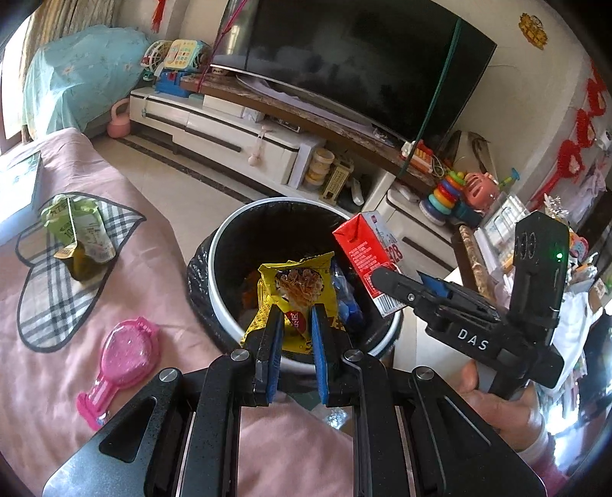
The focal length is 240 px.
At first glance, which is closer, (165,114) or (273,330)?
(273,330)

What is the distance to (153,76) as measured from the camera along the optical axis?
3.119 feet

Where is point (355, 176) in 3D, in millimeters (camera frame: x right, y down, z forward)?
(329, -403, 1190)

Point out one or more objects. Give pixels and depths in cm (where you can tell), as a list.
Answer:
- TV cabinet [237,134]: 93.0 cm
- pink hand mirror [122,359]
- round trash bin [226,302]
- yellow noodle wrapper [297,285]: 12.5 cm
- carton [363,256]: 18.0 cm
- green crumpled pouch [77,237]

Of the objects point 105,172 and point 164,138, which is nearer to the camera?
point 105,172

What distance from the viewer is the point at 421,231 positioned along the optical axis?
0.894 meters

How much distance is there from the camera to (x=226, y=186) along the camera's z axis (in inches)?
42.40

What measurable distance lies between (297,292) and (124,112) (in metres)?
1.670

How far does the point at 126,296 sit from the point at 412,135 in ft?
3.660

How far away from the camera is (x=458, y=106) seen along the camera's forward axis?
0.662m

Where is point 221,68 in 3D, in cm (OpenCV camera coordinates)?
(-39.0, -98.6, 94.3)

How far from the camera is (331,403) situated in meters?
0.065

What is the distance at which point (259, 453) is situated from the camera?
0.403ft

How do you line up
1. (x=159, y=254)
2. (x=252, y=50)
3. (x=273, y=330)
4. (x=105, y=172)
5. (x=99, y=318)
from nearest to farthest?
(x=273, y=330), (x=99, y=318), (x=159, y=254), (x=105, y=172), (x=252, y=50)

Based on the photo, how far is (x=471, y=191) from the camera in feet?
2.432

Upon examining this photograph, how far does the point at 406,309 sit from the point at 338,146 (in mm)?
774

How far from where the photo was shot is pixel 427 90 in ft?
2.289

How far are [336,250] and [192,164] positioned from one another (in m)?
1.102
